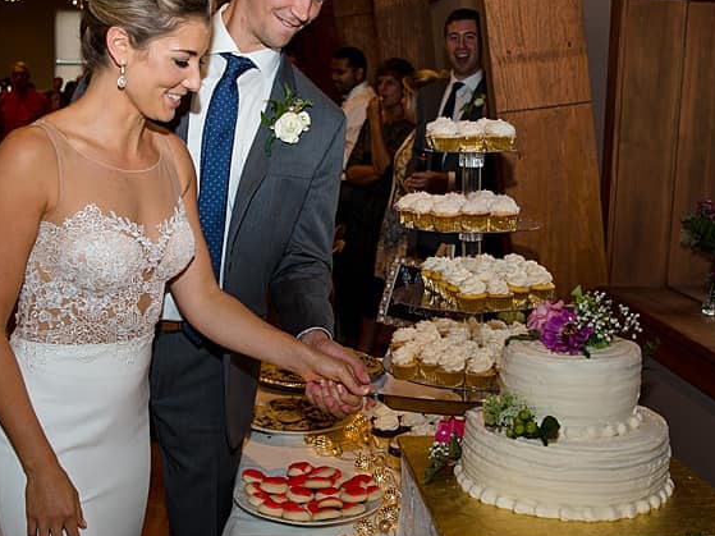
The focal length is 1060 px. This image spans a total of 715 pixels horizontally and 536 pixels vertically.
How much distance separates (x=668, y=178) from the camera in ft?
13.1

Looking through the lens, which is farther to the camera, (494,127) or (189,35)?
(494,127)

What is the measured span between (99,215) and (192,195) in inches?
12.9

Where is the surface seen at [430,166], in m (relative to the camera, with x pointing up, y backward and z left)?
(0.43, -4.50, -0.31)

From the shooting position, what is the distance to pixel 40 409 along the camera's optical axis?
73.6 inches

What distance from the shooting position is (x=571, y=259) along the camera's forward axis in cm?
355

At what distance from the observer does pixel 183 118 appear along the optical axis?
2.35m

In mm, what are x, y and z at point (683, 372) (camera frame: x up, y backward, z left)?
(-316, -3249, -983)

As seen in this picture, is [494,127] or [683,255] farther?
[683,255]

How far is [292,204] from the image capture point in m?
2.43

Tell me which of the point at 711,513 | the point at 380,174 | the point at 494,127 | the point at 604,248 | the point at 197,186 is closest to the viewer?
the point at 711,513

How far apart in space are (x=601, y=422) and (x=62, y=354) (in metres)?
0.93

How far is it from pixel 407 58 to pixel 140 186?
6.72 m

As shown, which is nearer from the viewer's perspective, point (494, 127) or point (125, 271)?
point (125, 271)

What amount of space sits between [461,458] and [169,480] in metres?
0.85

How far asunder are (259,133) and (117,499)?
0.85m

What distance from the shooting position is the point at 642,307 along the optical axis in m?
3.72

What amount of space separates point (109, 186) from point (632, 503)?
3.29 feet

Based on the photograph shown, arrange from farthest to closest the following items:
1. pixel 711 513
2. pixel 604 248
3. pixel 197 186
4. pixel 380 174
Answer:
pixel 380 174, pixel 604 248, pixel 197 186, pixel 711 513

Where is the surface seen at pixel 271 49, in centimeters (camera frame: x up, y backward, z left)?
(49, -238, 19)

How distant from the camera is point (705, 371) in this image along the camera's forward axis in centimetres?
307

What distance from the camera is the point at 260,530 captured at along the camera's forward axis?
6.63 ft

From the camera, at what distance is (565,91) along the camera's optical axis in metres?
3.46
